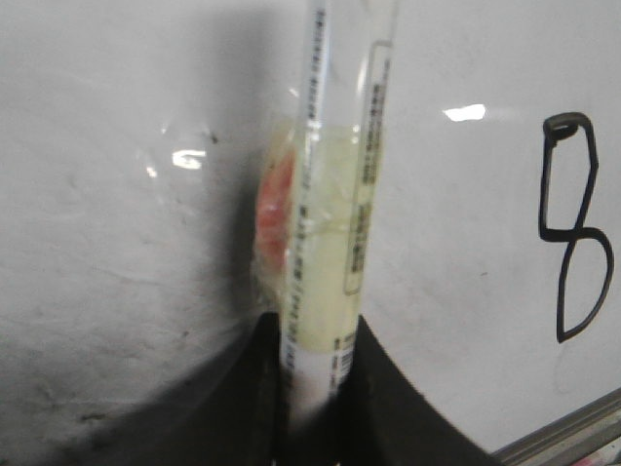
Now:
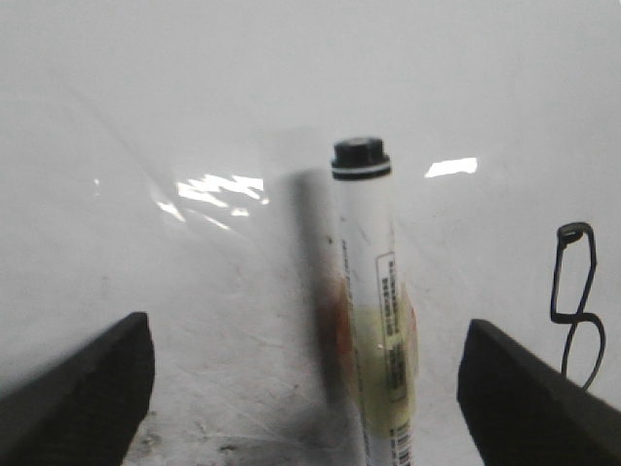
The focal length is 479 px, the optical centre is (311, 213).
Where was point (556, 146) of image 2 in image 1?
out of view
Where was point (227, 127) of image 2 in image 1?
out of view
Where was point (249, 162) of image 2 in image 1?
out of view
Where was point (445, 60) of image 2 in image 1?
out of view
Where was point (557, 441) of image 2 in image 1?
on the gripper
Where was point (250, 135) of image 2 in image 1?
out of view
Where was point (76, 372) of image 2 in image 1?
on the gripper
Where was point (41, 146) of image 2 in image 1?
out of view
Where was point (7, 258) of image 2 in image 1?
out of view
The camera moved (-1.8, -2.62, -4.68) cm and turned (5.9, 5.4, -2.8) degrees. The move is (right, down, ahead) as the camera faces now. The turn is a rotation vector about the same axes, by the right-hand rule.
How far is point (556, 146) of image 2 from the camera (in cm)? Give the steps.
In image 1: out of view, so can't triangulate
Estimated depth ≈ 18.8 cm
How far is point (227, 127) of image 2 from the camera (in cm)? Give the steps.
In image 1: out of view, so can't triangulate
Estimated depth ≈ 12.5 cm
